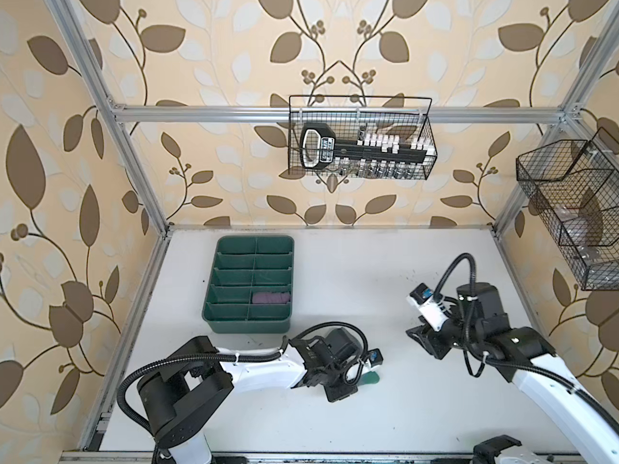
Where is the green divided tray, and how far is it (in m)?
(249, 291), 0.982 m
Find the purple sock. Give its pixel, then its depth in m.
(260, 297), 0.982 m
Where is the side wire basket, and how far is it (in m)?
(614, 228), 0.747 m
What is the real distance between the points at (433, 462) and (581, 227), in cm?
62.9
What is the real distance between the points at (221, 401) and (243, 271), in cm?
59.3
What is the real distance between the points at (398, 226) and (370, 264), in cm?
20.7
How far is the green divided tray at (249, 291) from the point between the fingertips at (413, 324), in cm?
44.5
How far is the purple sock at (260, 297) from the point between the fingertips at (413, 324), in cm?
41.5
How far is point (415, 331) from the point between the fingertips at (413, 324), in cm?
8.3
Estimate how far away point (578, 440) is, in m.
0.454
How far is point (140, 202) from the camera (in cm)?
113.5
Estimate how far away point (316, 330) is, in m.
0.784
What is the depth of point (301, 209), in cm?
121.1
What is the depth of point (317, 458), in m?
0.779
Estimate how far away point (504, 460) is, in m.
0.638
